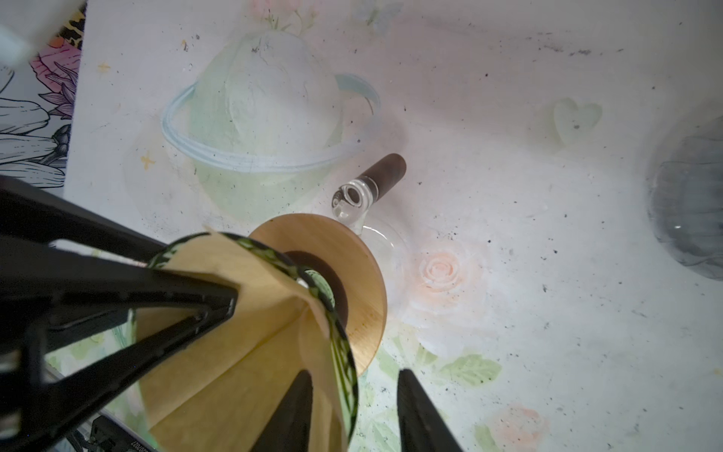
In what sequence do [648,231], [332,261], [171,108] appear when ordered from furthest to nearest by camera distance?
[171,108], [648,231], [332,261]

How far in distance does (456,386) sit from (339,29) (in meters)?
0.348

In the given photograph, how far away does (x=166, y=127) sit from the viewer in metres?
0.319

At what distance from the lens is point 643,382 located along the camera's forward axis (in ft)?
0.675

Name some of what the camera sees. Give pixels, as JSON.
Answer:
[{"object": "coffee filter", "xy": [234, 352]}]

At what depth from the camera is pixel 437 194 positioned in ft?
0.780

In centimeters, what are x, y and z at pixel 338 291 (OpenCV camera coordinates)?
(-0.9, 2.7, 14.0)

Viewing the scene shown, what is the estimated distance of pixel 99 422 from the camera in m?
0.386

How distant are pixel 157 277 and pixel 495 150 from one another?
250 millimetres

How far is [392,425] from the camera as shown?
0.267 metres

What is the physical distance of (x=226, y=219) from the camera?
30.4cm

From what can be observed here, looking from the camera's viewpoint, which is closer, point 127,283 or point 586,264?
point 127,283

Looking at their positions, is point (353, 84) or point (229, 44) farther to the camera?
point (229, 44)

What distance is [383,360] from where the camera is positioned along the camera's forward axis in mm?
264

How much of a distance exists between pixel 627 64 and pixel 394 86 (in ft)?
0.580

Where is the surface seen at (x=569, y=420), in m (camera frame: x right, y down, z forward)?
(0.190, 0.149, 0.222)

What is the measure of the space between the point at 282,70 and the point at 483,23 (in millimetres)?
195

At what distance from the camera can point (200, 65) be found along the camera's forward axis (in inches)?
11.72
